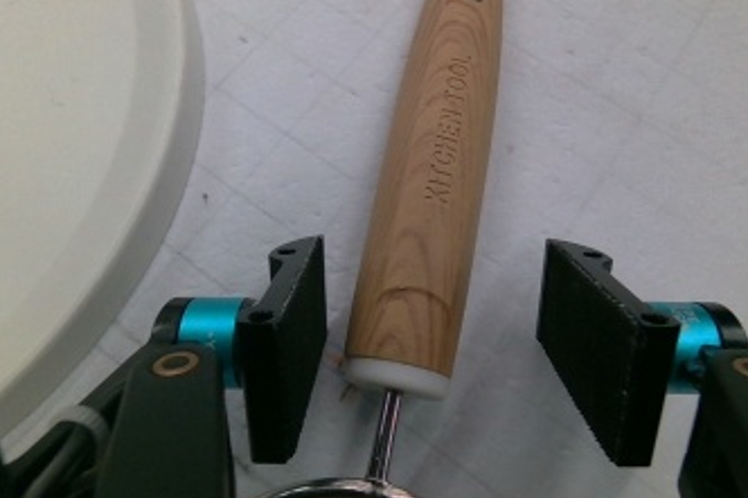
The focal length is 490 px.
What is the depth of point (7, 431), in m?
0.101
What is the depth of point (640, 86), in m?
0.134
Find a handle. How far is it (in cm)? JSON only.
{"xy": [422, 228], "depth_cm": 9.8}
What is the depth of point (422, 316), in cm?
9.2
